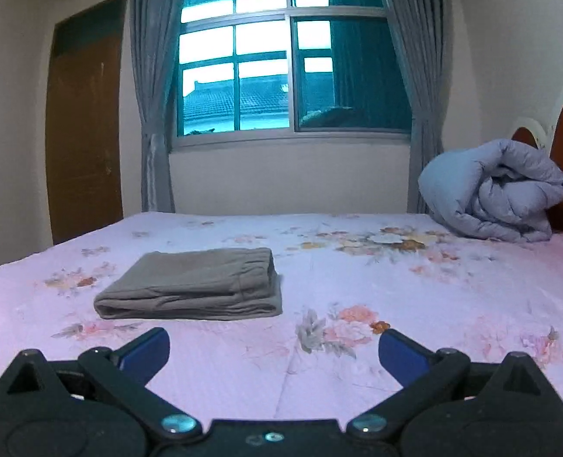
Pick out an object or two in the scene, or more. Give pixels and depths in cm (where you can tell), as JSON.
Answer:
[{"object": "wooden door", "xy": [83, 133], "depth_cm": 201.8}, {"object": "rolled blue-grey quilt", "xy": [496, 190], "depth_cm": 86.6}, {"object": "curtained window", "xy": [283, 56]}]

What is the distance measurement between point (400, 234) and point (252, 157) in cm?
120.2

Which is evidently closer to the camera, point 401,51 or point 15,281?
point 15,281

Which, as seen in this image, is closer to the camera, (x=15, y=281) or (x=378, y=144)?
(x=15, y=281)

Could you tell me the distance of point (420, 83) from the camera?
5.432 feet

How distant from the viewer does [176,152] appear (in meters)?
2.006

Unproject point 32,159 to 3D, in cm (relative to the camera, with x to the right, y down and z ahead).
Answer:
(-196.8, -60.3, 198.6)

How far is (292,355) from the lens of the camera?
0.364 m

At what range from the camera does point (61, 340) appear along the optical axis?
1.184ft

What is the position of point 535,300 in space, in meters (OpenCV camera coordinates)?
(0.464, 0.120, 0.448)

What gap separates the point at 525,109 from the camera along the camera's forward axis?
1.143 meters

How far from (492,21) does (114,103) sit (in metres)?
2.443

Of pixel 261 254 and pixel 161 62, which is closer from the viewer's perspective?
pixel 261 254

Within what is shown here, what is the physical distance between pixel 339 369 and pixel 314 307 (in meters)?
0.162

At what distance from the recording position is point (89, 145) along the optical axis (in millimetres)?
2028

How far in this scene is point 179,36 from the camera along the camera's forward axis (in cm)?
185.7

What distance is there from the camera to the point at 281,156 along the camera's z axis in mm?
1934

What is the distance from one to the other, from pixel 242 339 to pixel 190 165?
1.776m
